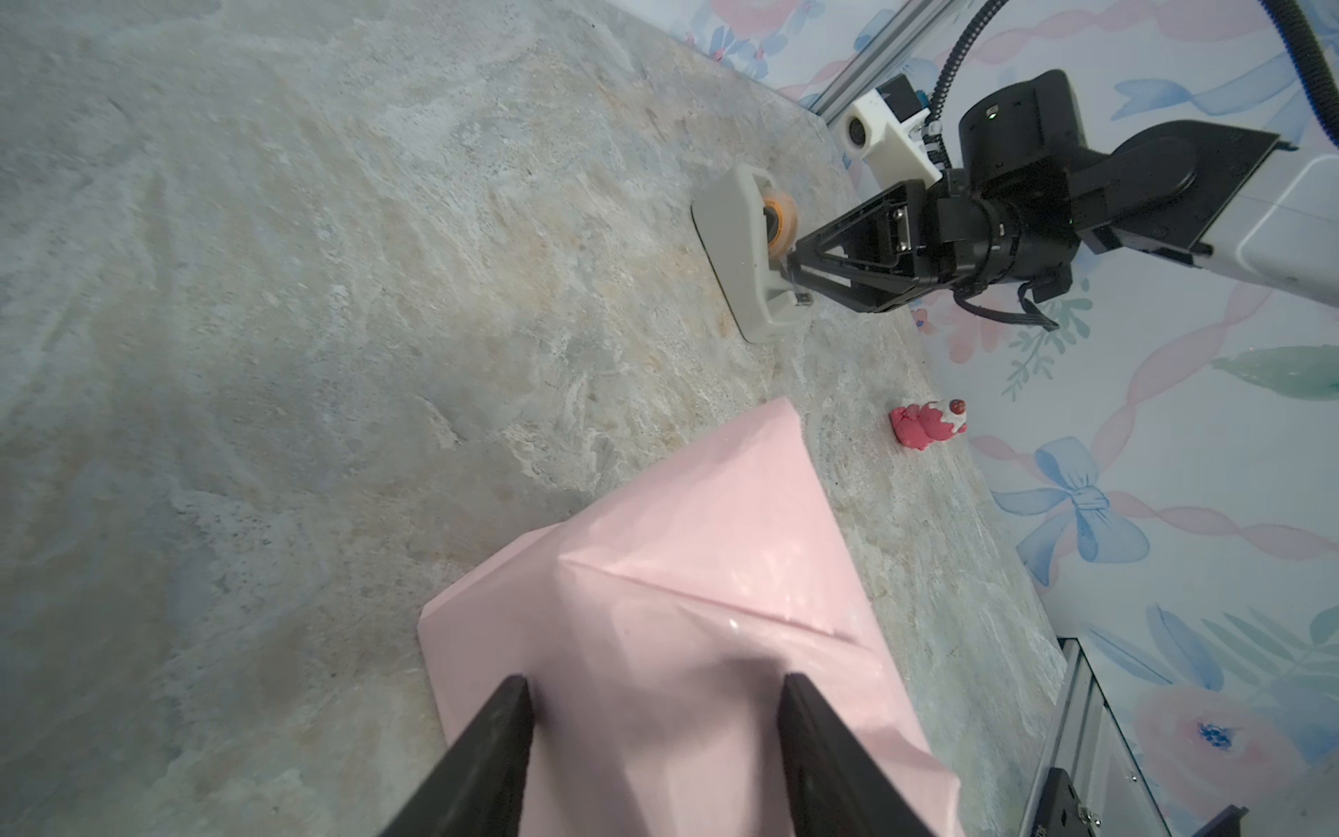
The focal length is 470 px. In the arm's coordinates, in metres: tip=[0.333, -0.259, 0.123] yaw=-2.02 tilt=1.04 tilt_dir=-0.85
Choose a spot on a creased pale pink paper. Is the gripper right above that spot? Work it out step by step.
Creased pale pink paper: at (689, 566)
Where the gripper would land: (655, 700)
Error right in the image ~ 0.000 m
Error up in the image ~ 0.023 m
Image right, in the arm's axes = (cos(yaw), sin(yaw)) = (cos(-2.02), sin(-2.02)) = (-0.434, -0.901)
Image up, in the arm's axes = (-sin(yaw), cos(yaw)) = (0.901, -0.434)
Move = error right * image right + error up * image up = 0.000 * (-0.434, -0.901) + 0.023 * (0.901, -0.434) = (0.021, -0.010) m
Goal = tip + move = (0.333, -0.259) + (0.021, -0.010) = (0.354, -0.269) m
Distance to move = sqrt(0.021**2 + (-0.010)**2) = 0.023 m
Lined up (within 0.02 m)? 0.023 >= 0.02, so no
